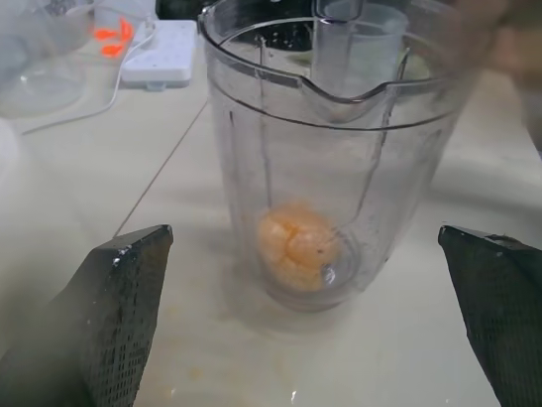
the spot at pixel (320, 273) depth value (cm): 22.8
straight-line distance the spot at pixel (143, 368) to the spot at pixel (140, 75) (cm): 47.2
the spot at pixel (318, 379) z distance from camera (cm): 23.0
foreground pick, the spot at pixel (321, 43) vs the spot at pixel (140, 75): spot at pixel (321, 43)
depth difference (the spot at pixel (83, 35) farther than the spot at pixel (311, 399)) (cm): 36.2
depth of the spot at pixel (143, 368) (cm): 7.8
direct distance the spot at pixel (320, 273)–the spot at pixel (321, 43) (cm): 13.4
